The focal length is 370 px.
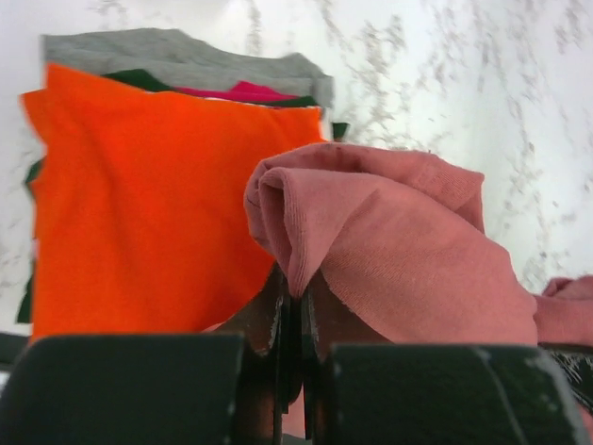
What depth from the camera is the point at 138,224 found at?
25.2cm

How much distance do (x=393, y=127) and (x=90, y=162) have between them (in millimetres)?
359

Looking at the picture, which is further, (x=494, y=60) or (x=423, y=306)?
(x=494, y=60)

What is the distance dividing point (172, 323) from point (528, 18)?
680 millimetres

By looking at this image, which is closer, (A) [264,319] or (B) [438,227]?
(A) [264,319]

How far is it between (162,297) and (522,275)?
0.50 metres

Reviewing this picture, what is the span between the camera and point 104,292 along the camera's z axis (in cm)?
23.6

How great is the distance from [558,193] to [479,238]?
53.3cm

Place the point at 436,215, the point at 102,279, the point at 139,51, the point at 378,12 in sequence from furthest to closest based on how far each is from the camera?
1. the point at 378,12
2. the point at 139,51
3. the point at 102,279
4. the point at 436,215

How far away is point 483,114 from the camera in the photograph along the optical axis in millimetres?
526

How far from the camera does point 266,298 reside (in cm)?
10.2

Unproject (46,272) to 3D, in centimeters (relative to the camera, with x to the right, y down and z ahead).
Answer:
(-15.2, 3.1, 22.5)

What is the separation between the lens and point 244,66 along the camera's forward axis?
412 mm

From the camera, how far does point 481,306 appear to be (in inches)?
5.85

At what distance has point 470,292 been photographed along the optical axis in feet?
0.48

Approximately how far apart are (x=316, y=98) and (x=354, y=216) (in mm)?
326

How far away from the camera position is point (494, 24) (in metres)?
0.55

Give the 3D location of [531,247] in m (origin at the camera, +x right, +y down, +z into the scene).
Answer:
(0.343, 0.037, 0.532)

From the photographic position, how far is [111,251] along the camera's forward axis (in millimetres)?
240

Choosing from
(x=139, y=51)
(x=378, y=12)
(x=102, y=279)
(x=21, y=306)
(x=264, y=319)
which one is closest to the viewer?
(x=264, y=319)

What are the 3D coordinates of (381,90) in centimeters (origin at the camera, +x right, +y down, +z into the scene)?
(11.0, -17.1, 47.5)

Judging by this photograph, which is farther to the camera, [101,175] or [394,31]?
[394,31]

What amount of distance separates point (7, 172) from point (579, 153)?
764mm
